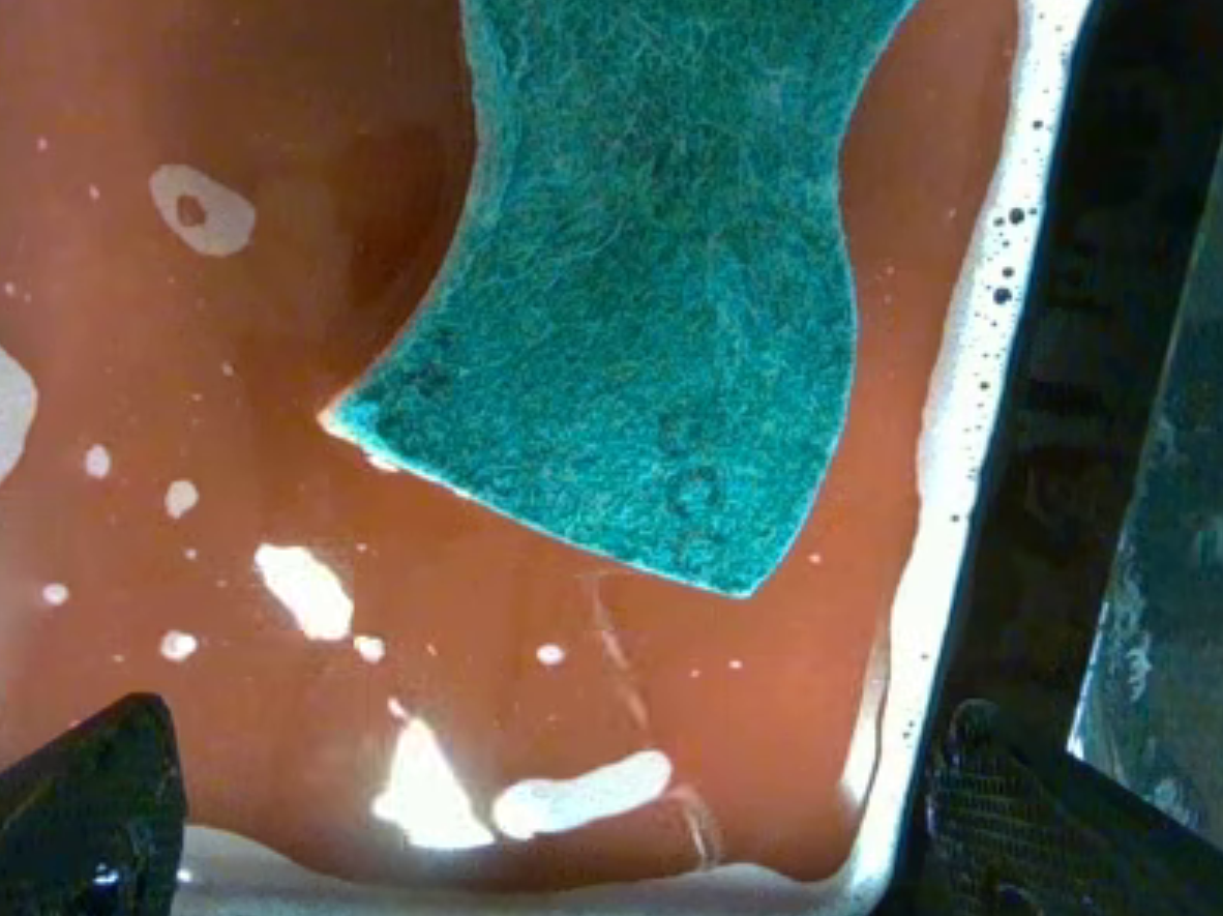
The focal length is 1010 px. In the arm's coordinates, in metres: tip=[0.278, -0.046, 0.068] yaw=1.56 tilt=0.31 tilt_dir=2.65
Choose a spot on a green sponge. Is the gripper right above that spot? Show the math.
Green sponge: at (681, 206)
Spot straight below the gripper: (491, 527)
Error right in the picture ≈ 0.022 m
Error up in the picture ≈ 0.051 m
Picture right, in the arm's axes = (cos(yaw), sin(yaw)) = (cos(1.56), sin(1.56)) = (0.011, 1.000)
Picture up, in the arm's axes = (-sin(yaw), cos(yaw)) = (-1.000, 0.011)
Move = error right * picture right + error up * picture up = 0.022 * (0.011, 1.000) + 0.051 * (-1.000, 0.011) = (-0.051, 0.023) m
Goal = tip + move = (0.278, -0.046) + (-0.051, 0.023) = (0.227, -0.023) m
Length of the move = sqrt((-0.051)^2 + 0.023^2) = 0.056 m
Lined up (within 0.02 m)? 0.056 >= 0.02, so no
